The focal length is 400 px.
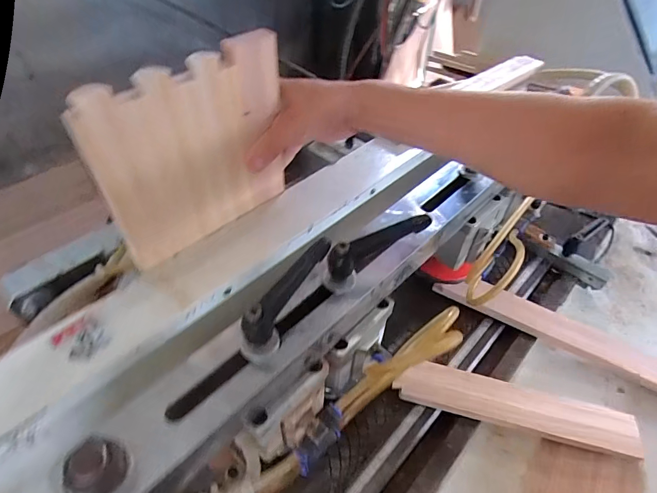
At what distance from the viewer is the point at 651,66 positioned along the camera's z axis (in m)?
0.956

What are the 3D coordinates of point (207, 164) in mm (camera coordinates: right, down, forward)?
(-100, -67, 330)

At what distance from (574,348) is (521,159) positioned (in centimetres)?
32.6

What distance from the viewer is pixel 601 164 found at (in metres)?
0.285

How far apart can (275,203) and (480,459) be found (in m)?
0.359

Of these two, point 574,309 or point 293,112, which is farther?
point 574,309

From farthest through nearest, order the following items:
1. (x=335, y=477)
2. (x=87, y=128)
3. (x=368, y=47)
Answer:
(x=368, y=47) > (x=335, y=477) > (x=87, y=128)

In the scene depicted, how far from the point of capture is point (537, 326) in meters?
0.525

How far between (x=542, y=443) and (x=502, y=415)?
0.060m

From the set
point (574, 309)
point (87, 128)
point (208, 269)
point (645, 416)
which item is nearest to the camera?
point (87, 128)

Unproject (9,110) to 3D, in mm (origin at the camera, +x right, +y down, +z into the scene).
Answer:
(-910, -387, 1141)

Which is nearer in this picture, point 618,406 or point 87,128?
point 87,128

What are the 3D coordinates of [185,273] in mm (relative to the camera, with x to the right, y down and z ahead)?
(-121, 23, 339)

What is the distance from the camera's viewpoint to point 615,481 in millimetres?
422

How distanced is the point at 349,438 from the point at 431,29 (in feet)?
5.462

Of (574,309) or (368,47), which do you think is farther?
(368,47)

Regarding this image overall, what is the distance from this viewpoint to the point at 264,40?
1.003ft

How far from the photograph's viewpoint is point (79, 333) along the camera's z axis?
297 mm

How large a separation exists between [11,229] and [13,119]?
347 millimetres

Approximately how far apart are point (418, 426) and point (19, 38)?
4.302 feet

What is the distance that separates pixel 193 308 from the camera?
1.045 ft

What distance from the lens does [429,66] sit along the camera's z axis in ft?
3.471

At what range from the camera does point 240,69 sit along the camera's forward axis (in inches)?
12.01
